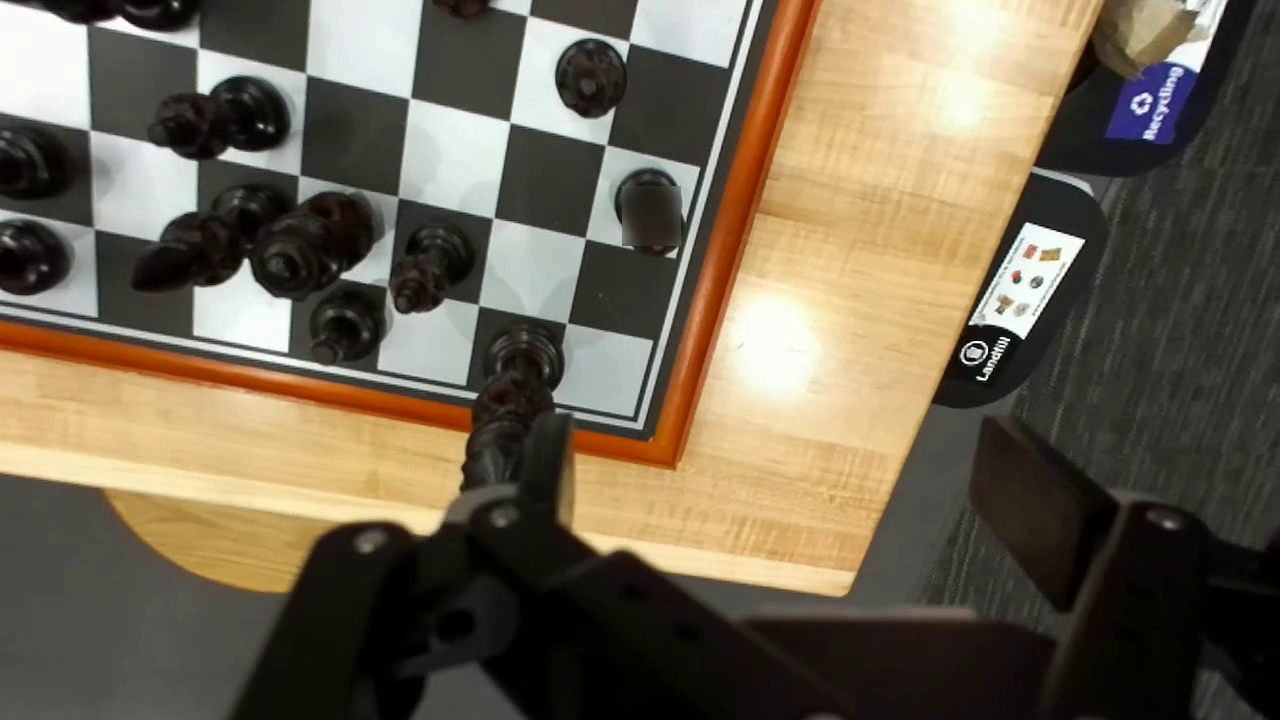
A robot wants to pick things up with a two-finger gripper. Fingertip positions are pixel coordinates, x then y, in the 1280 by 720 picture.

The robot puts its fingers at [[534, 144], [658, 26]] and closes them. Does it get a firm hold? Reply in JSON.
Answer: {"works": true}

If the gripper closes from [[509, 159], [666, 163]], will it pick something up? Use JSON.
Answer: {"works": false, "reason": "misses"}

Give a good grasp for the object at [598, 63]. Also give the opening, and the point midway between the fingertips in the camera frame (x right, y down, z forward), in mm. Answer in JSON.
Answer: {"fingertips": [[534, 52], [645, 109]], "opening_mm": 42, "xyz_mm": [-17, -96, 254]}

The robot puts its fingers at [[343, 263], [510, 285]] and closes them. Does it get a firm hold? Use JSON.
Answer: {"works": false, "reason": "blocked"}

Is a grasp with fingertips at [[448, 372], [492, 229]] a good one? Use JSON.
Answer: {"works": false, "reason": "slips"}

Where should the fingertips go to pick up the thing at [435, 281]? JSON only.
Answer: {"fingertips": [[422, 317], [430, 233]]}

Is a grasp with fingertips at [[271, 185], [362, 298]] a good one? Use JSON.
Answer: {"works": true}

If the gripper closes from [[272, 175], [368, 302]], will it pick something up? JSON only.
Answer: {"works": true}

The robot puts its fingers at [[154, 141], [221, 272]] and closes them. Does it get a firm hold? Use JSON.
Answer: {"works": false, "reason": "slips"}

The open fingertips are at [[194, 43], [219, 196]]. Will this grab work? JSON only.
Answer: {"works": true}

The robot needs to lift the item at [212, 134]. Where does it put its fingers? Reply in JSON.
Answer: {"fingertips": [[183, 58], [231, 184]]}

